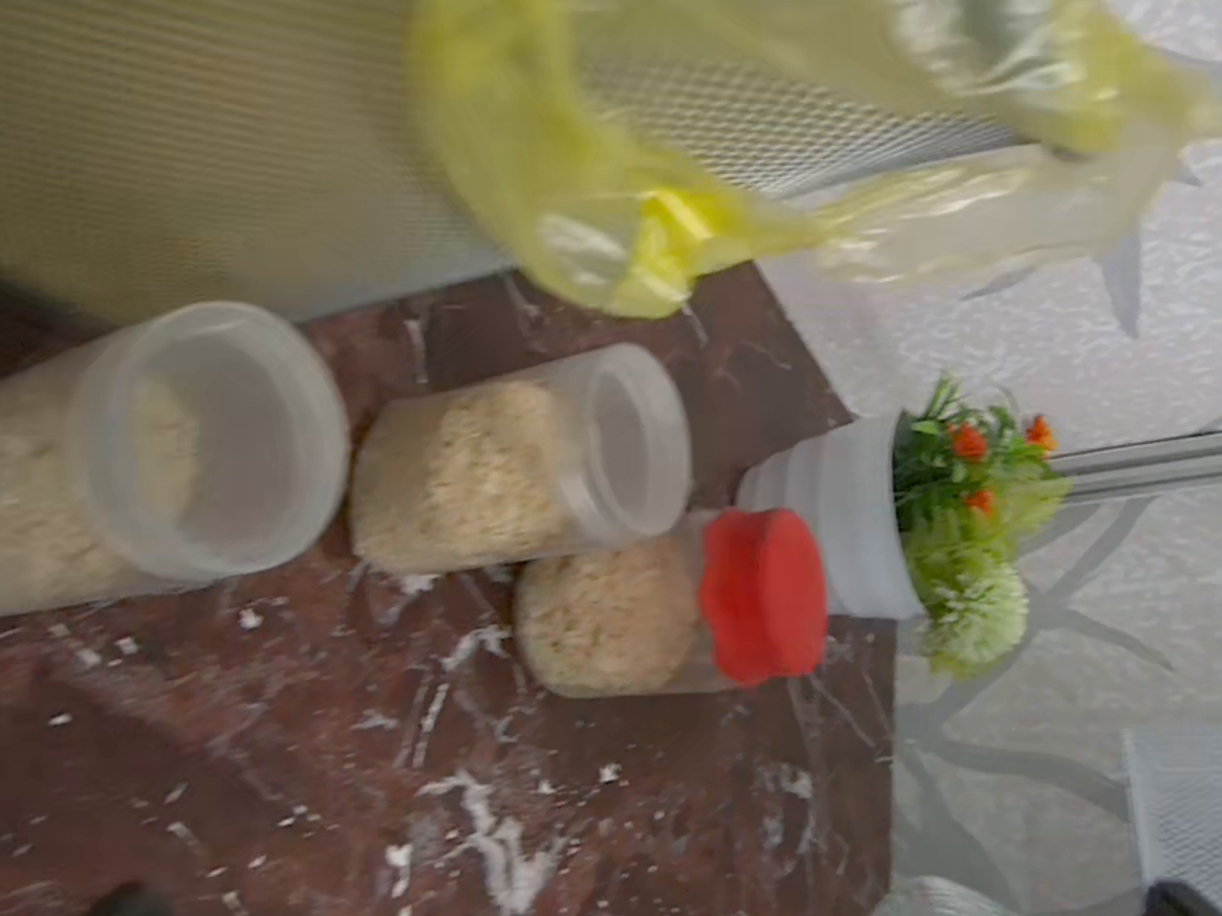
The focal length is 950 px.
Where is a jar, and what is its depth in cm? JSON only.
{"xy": [684, 611], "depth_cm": 38.3}
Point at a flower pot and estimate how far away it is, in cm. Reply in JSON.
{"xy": [833, 478], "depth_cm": 59.6}
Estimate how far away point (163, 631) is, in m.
0.298
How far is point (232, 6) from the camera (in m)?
0.181
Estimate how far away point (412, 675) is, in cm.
38.1
